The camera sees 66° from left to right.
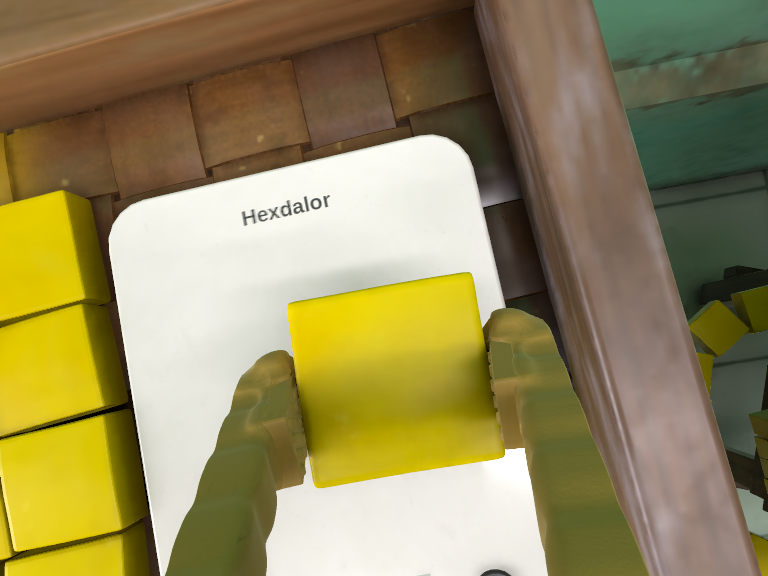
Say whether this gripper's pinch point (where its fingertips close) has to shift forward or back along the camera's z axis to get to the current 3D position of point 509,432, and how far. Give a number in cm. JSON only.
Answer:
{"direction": "back", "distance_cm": 3.6}

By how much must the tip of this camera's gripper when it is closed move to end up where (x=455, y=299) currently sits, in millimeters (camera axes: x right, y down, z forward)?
(15, -22, -15)

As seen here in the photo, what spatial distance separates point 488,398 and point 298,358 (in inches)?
1.99

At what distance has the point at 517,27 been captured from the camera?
0.231m

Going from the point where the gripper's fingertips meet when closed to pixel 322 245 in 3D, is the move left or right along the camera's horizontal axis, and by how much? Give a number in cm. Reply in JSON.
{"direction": "left", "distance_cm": 3.1}

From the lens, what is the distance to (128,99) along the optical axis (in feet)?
0.981

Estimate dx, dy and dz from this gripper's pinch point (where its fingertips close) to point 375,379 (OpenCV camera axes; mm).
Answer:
(-6, -1, -17)

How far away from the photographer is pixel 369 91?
287mm

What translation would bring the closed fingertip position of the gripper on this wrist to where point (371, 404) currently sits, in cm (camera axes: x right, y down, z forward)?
(-0.7, 0.5, -1.8)

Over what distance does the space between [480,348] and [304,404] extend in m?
0.048

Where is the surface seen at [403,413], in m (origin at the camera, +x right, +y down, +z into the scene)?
(0.005, 0.032, 0.154)

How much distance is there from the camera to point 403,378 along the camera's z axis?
15.5 centimetres

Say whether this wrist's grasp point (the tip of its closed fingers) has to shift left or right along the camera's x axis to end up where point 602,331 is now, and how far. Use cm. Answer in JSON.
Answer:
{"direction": "right", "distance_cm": 7.6}

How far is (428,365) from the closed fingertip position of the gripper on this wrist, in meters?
0.019

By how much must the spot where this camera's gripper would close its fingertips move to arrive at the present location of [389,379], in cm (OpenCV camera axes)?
(-0.2, -0.1, -1.7)

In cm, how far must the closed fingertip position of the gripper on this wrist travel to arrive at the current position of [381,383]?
1.8

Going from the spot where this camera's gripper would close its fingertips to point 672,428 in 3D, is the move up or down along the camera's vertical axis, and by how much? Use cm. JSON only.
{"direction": "down", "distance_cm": 2.5}

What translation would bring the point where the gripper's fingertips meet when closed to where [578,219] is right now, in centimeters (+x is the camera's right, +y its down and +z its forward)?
(6.9, -5.0, 5.0)

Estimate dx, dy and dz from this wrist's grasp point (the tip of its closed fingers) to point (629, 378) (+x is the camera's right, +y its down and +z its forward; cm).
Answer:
(8.5, 0.8, 4.3)

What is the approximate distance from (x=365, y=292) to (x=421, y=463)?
47 mm
